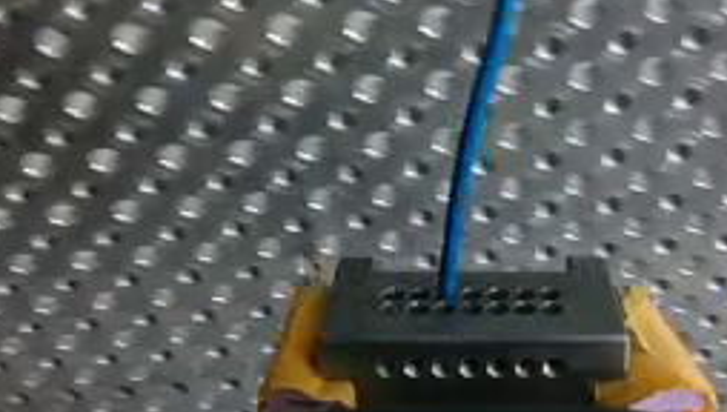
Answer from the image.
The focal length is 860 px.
Need to know if the spot at (442,10) is further from the camera than the spot at (38,238). no
How far back from the lens is the spot at (270,356) in m? Leave out the unit. 0.324
the camera and the spot at (679,1) less than 0.32 m apart? yes
the spot at (625,224) further than 0.13 m from cam yes
Looking at this photo, what's the depth of the spot at (98,353) in m? Leave out the unit. 0.328
how far between the spot at (270,356) and the spot at (679,1)
Use m. Leave out the unit. 0.192
i need the depth for the spot at (671,27)
Use m. Leave out the unit. 0.224
Between the spot at (38,238) and the spot at (442,10), how far is it in m? Leave out the unit. 0.153
